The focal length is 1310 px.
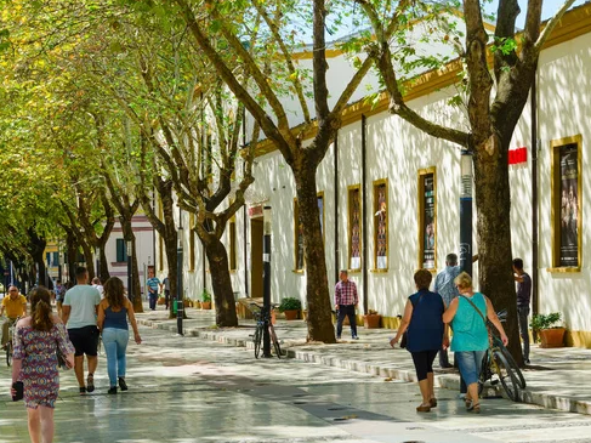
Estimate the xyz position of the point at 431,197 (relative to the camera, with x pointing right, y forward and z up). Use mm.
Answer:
(3239, 31232, 578)

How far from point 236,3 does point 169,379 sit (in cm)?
602

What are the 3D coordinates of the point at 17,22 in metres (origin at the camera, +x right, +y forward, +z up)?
(-5.76, 27.33, 4.13)

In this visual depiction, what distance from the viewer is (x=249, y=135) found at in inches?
1969

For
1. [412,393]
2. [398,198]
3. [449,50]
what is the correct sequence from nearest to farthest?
1. [412,393]
2. [398,198]
3. [449,50]

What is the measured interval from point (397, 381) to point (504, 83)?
4702 mm

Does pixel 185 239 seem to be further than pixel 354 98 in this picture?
Yes

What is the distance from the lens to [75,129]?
4210 centimetres

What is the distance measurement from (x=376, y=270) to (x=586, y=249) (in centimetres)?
1196

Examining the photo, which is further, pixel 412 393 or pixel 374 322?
pixel 374 322

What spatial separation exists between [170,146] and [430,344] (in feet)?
72.6

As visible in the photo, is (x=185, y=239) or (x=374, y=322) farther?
(x=185, y=239)

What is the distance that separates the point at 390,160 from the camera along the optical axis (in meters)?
33.9

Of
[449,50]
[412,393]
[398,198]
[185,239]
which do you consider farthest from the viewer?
[185,239]

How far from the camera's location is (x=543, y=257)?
82.5 feet

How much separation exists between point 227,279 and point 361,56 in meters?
11.8

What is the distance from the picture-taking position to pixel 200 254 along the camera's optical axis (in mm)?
58796

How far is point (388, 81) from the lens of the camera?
19922 mm

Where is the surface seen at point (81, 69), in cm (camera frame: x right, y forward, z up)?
(-535, 3301, 380)

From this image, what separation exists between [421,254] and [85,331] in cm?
1449

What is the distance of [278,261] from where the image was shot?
151 feet

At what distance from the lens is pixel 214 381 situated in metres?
20.3

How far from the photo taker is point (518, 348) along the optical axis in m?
18.8
